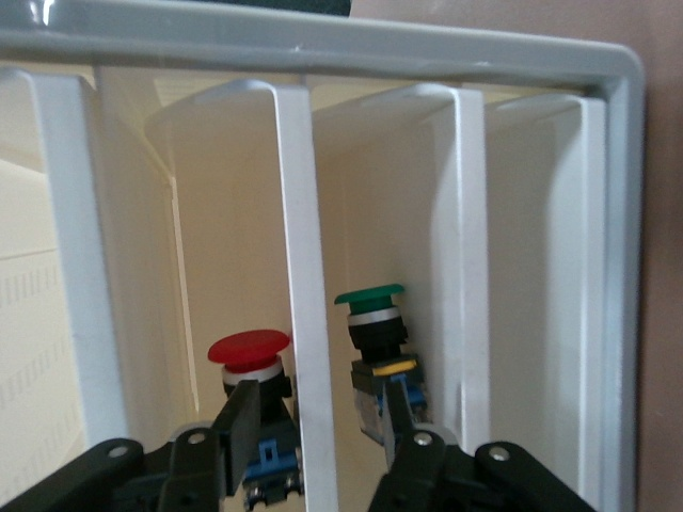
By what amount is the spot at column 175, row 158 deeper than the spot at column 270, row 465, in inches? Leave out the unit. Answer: 3.8
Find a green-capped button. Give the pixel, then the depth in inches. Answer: column 374, row 331, 8.6 in
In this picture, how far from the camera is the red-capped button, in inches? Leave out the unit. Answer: 7.6
